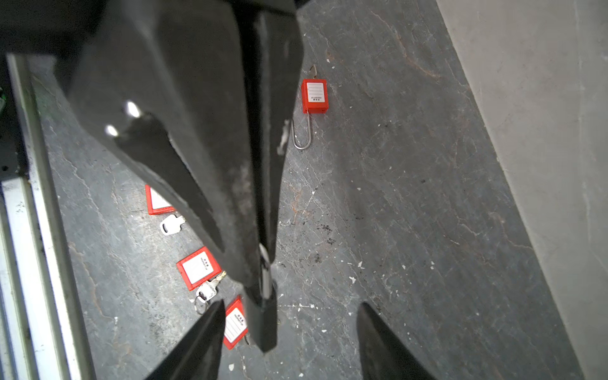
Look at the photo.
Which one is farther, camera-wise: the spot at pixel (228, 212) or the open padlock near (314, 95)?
My answer is the open padlock near (314, 95).
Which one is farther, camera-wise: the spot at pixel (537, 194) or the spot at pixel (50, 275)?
My answer is the spot at pixel (537, 194).
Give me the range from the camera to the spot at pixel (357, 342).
Somewhere near 0.319 meters.
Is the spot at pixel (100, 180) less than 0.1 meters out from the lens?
no
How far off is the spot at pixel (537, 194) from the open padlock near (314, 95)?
I get 0.435 meters.
